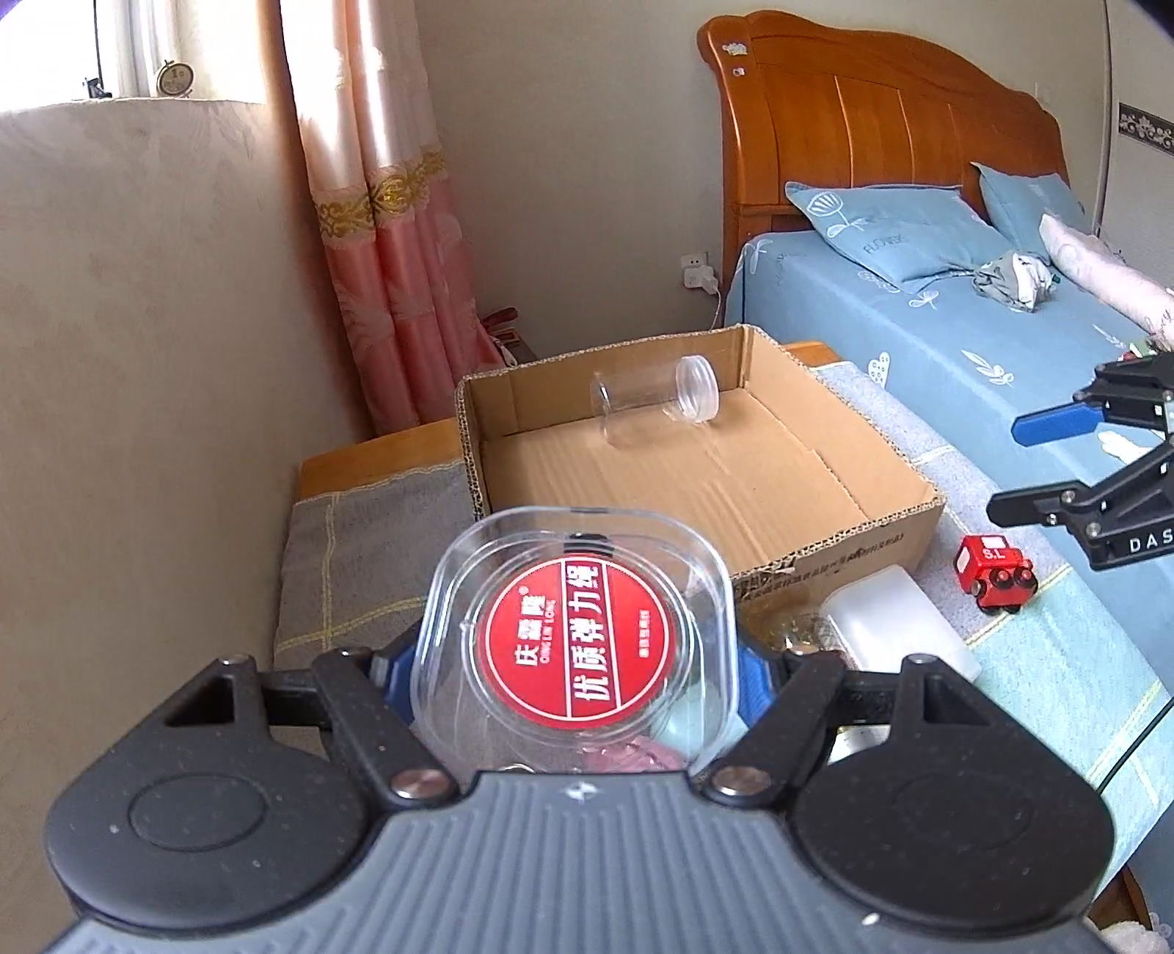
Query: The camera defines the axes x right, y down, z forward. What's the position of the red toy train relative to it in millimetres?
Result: (262, 52, 269)
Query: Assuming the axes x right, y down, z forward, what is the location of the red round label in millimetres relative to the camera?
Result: (-1, 34, 117)
